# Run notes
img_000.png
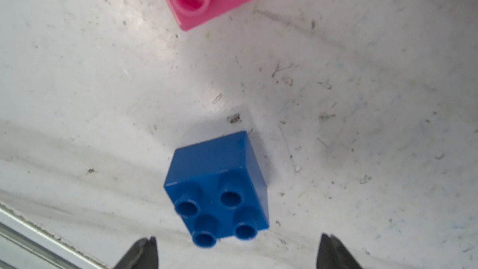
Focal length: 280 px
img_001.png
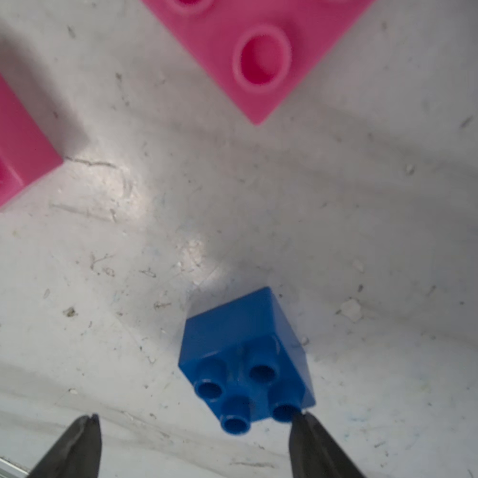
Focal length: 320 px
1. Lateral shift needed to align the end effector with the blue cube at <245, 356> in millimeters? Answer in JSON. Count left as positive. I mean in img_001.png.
{"left_mm": -14}
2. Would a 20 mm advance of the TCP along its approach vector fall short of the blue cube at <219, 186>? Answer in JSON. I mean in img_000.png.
{"answer": false}
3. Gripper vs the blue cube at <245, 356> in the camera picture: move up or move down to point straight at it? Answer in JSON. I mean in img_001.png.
{"answer": "up"}
